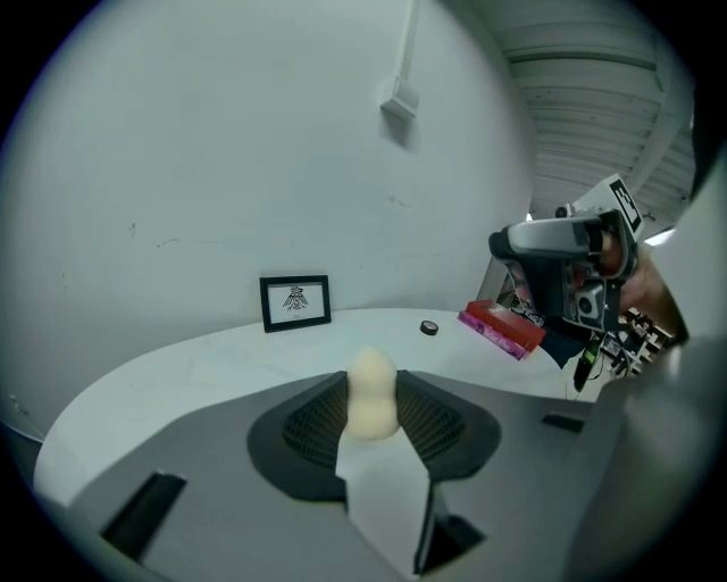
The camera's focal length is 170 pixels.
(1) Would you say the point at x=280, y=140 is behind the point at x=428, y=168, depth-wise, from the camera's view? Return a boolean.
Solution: False
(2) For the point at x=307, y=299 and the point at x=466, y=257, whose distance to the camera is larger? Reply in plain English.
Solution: The point at x=466, y=257 is the farther one.
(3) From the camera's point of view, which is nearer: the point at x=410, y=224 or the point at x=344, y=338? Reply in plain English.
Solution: Closer: the point at x=344, y=338
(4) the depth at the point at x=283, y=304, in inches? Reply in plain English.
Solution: 13.7 inches.
